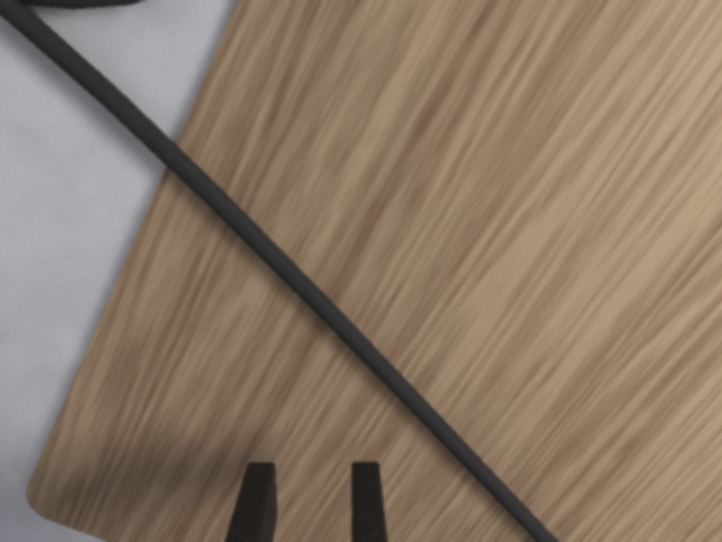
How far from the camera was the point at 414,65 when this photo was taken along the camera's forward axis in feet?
0.483

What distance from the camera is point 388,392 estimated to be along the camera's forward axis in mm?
182

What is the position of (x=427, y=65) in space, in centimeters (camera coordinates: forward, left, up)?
(14.7, -2.1, 6.4)

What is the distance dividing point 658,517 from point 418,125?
7.74 inches

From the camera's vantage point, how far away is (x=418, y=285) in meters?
0.169

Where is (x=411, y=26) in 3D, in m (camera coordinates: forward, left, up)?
(0.144, -0.015, 0.074)

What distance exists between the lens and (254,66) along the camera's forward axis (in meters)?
0.145

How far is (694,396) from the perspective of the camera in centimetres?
19.0

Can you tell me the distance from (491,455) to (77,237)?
176 millimetres

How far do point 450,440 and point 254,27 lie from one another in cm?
15.8

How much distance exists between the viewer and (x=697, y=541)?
21.4 centimetres

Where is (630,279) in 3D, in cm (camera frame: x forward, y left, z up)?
(17.3, -9.7, -0.3)

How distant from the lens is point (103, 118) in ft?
0.488

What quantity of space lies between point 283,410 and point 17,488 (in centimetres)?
11.5

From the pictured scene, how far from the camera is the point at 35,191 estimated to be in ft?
0.507

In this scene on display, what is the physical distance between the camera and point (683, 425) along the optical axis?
194 millimetres
